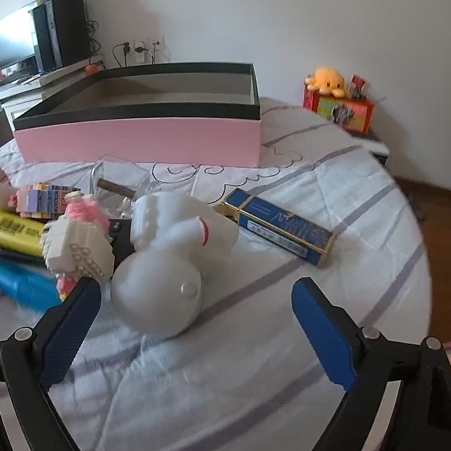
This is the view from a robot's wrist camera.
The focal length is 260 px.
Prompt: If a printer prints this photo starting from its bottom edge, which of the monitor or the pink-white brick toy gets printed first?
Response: The pink-white brick toy

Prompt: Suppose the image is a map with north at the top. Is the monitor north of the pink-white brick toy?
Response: Yes

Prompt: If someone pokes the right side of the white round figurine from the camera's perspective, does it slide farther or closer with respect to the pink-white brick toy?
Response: Closer

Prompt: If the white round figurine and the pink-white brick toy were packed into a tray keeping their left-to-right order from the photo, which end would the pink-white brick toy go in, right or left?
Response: Left

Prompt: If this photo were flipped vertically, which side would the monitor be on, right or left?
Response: Left

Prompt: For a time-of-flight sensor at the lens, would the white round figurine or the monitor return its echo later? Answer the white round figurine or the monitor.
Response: The monitor

